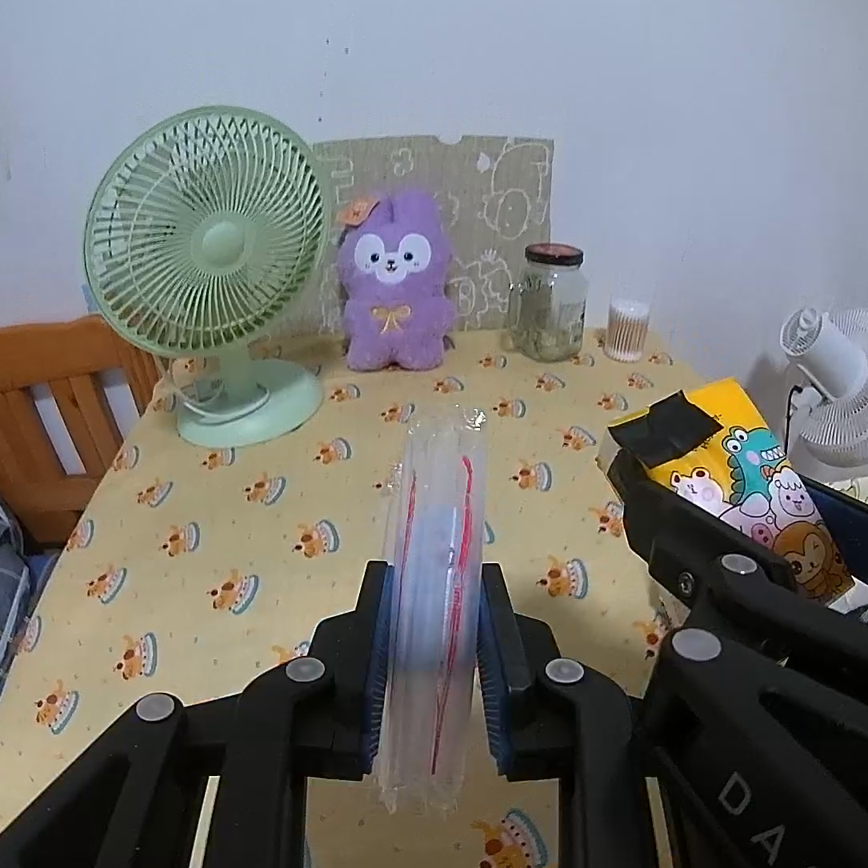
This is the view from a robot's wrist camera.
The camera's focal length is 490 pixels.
### Of left or right, which half of the picture lacks the white fan located at 820,342?
(A) left
(B) right
A

### Towing the green desk fan located at 206,220 and the white fan located at 820,342 away from the lens together, is the green desk fan located at 206,220 the trailing one?
(A) no
(B) yes
B

### Claim one: the purple plush toy sits left of the green desk fan located at 206,220. Claim two: the purple plush toy sits right of the green desk fan located at 206,220. Which claim is false, the first claim or the second claim?
(A) the second claim
(B) the first claim
B

### After the green desk fan located at 206,220 and the white fan located at 820,342 trade places, the green desk fan located at 206,220 ends up on which side of where it started in the image, right or left?
(A) left
(B) right
B

